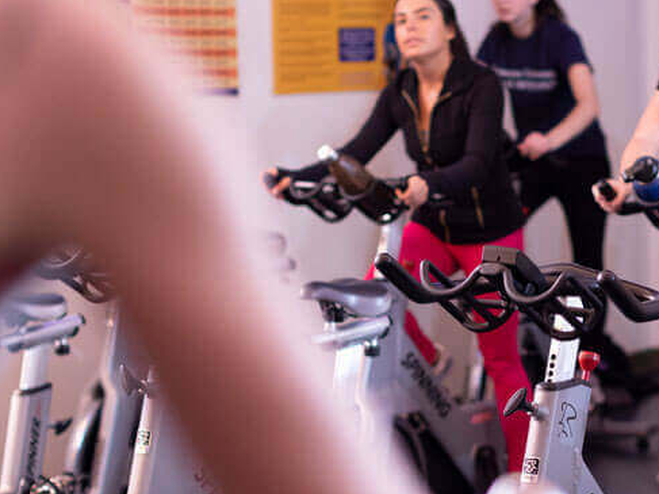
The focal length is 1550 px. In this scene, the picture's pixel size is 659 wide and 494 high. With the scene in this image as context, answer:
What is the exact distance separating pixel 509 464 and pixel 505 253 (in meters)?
1.78

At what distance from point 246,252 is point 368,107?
217 inches

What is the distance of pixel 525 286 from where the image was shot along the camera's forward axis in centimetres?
317

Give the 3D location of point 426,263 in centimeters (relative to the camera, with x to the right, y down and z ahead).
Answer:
(20, 3, 326)

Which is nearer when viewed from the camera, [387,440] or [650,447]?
[387,440]

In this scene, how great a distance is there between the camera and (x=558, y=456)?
316cm

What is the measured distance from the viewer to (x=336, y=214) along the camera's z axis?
16.1ft

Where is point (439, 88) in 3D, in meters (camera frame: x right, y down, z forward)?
(0.37, -0.53, 5.23)

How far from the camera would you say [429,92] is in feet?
17.3

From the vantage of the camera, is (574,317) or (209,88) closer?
(574,317)

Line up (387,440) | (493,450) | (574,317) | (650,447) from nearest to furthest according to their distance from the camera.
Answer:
(574,317) → (387,440) → (493,450) → (650,447)

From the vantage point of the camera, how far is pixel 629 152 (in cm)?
428

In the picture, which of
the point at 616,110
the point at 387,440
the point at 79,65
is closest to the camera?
the point at 79,65

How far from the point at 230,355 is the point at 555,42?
217 inches

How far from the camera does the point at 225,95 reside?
18.7ft

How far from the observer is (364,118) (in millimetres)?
6260

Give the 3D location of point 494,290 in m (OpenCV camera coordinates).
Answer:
(0.34, 0.09, 3.19)

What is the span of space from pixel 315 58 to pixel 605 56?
5.74ft

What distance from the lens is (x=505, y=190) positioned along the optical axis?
5016 mm

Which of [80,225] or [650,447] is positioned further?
[650,447]

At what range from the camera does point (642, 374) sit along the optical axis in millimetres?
6852

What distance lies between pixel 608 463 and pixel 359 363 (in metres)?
2.32

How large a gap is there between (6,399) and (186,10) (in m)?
1.50
